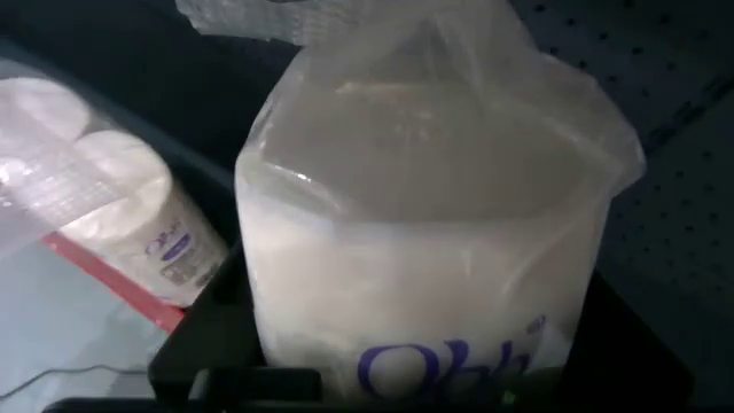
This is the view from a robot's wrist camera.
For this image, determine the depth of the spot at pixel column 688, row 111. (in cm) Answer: Roughly 27.0 centimetres from the viewpoint.
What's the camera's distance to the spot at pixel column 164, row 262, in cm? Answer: Roughly 27.5 centimetres.
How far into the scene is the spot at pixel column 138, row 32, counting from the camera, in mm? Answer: Looks like 507 millimetres.
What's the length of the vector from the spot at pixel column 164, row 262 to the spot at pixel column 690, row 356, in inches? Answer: Estimated: 22.0 inches.
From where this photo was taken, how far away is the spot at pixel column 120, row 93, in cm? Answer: Around 46.7 centimetres.
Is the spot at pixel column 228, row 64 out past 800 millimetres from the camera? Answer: no
